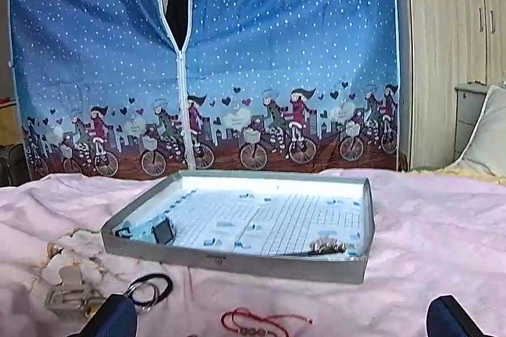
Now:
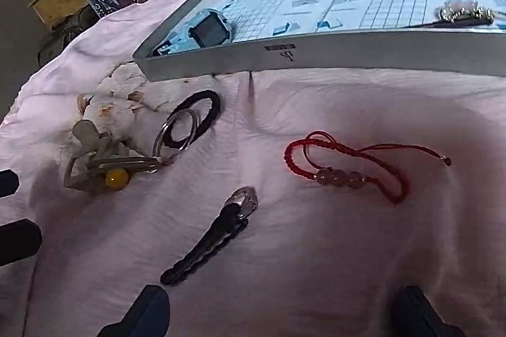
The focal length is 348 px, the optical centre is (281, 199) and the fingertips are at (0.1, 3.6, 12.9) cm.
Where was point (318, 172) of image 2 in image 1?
[240, 329]
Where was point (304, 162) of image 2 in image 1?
[231, 324]
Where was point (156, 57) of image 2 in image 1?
[118, 237]
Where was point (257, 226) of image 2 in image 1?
out of view
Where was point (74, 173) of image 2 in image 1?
[52, 301]
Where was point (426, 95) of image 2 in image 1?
[300, 293]
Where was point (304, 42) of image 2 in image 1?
[228, 257]
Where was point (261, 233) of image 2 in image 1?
out of view
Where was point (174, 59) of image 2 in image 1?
[133, 244]
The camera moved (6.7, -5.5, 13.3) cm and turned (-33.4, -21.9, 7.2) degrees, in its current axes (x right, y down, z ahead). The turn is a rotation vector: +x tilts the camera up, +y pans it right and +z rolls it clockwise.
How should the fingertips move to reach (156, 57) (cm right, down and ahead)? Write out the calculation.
Match in image 1: (118, 237)
Lens distortion: noticeable, but triangulation still works here
With the camera's turn undone = (118, 237) rotated by (33.4, 21.9, -7.2) degrees = (249, 38)
Parallax in x = 249 - 156 = 93 px
Pixels from centre = 249 - 281 = -32 px
Depth = (focal length · move right - pixels from centre · move ahead) / parallax = (348 · 6.7 - (-32) · 13.3) / 93 = (2331.6 - (-425.6)) / 93 = 2757.2 / 93 = 29.6 cm
Right of the camera ≈ -11.9 cm
Down from the camera ≈ -13.6 cm
From the fingertips = (right, down, depth) - fingertips = (-11.9, -13.6, 29.6) - (0.1, 3.6, 12.9) = (-12.0, -17.2, 16.7) cm
Between the fingers? no
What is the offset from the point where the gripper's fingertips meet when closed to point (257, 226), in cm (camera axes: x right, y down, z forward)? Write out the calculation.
Match in image 1: out of view, so can't triangulate
Depth ≈ 16.8 cm
Right of the camera = (x - centre x) · depth / focal length = (257 - 281) · 16.8 / 348 = -1.2 cm
Down from the camera = (y - centre y) · depth / focal length = (226 - 199) · 16.8 / 348 = 1.3 cm
From the fingertips = (right, down, depth) - fingertips = (-1.2, 1.3, 16.8) - (0.1, 3.6, 12.9) = (-1.3, -2.3, 3.9) cm
Between the fingers? no
